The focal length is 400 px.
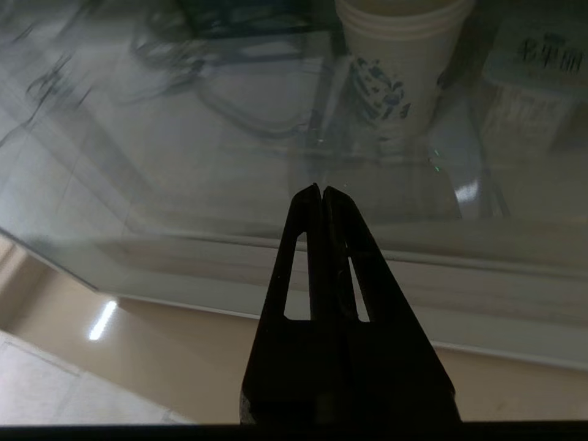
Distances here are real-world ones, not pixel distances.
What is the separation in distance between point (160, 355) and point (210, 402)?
5.2 cm

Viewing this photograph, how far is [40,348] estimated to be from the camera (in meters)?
0.308

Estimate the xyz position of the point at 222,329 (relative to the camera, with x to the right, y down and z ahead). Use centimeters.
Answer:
(-5.1, 7.9, 28.7)

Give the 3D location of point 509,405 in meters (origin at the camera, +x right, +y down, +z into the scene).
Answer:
(0.124, 0.107, 0.231)

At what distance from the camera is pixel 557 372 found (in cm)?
23.2

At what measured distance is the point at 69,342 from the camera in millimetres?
306

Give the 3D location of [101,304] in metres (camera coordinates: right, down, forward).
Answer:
(-0.154, 0.067, 0.316)

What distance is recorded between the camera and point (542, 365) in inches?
9.24

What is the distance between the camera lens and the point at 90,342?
11.90 inches

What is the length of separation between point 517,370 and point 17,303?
1.185ft

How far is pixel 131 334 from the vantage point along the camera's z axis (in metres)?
0.299

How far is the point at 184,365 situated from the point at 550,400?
23.0cm

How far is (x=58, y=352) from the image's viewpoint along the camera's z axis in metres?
0.303

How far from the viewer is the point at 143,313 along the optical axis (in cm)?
30.5

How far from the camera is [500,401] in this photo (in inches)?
9.15

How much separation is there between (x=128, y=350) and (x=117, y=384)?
2.4 centimetres
